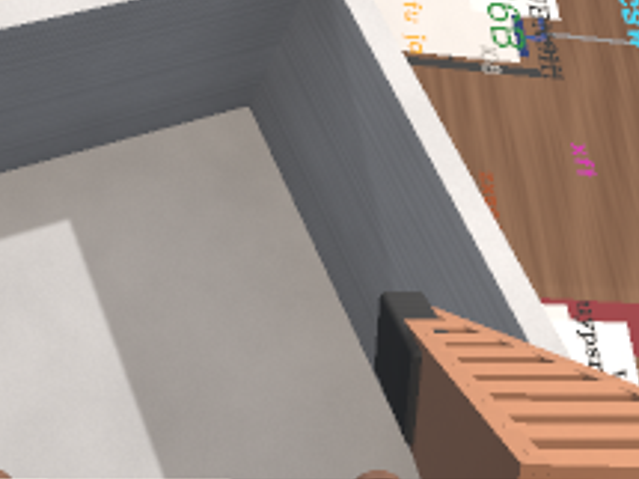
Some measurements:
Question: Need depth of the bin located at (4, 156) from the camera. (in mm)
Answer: Roughly 242 millimeters.

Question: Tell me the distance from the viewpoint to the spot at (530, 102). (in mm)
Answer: Roughly 329 millimeters.

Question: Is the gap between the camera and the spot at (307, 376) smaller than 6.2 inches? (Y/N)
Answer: N.

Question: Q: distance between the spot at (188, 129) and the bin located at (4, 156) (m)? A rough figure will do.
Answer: Roughly 0.06 meters.

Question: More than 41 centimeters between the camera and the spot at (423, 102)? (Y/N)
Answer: N.

